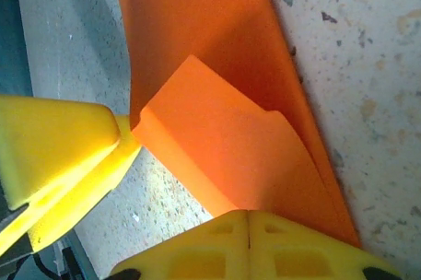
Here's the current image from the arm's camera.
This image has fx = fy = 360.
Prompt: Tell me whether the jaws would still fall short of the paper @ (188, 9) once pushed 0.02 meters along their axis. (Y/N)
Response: Y

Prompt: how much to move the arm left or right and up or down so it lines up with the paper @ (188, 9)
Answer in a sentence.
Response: The alignment correction needed for the paper @ (188, 9) in the tool frame is 0.018 meters left and 0.048 meters up.

